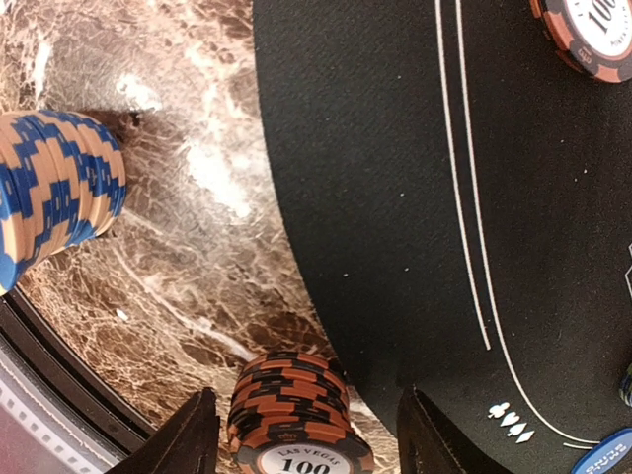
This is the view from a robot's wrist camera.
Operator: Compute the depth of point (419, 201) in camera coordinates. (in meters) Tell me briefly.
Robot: Point (419, 201) has a depth from the camera of 0.082 meters.
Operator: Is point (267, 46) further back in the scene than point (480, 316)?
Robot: nope
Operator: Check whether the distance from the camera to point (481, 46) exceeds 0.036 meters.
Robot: yep
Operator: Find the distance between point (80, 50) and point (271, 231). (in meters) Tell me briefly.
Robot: Point (80, 50) and point (271, 231) sit about 0.081 meters from each other.
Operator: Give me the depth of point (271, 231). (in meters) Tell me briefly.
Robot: Point (271, 231) is at a depth of 0.090 meters.
